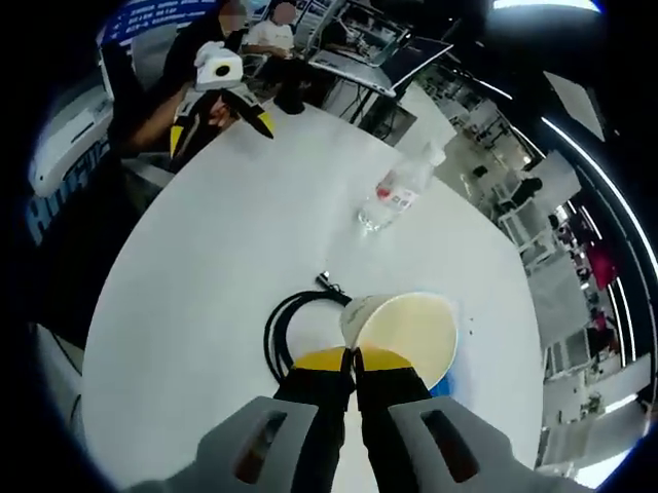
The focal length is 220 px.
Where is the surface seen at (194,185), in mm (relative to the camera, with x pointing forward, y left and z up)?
(249, 229, 94)

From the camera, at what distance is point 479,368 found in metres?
0.348

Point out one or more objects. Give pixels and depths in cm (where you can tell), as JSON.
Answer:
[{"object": "cable", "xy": [291, 331]}, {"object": "bottle", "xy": [399, 193], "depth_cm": 29.1}, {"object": "paper cup", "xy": [403, 329], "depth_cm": 12.5}]

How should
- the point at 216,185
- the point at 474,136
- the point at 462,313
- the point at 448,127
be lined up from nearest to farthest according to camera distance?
the point at 216,185 < the point at 462,313 < the point at 448,127 < the point at 474,136

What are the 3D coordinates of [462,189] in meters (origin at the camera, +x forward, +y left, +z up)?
(2.985, -1.717, 0.934)

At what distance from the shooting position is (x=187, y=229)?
22.0 cm

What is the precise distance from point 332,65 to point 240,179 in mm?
462

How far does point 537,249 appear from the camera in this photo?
6.859 ft

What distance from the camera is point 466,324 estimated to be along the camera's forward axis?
387 millimetres

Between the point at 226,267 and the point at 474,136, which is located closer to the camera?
the point at 226,267

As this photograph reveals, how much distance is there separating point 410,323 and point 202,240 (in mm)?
250

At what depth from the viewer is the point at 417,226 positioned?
46.0 cm

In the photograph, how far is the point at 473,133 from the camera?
415.7 centimetres

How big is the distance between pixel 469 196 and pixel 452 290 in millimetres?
3198

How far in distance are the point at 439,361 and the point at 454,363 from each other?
268mm

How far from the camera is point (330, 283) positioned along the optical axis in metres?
0.275

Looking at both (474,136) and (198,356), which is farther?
(474,136)

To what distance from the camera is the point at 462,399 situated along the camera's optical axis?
289 mm
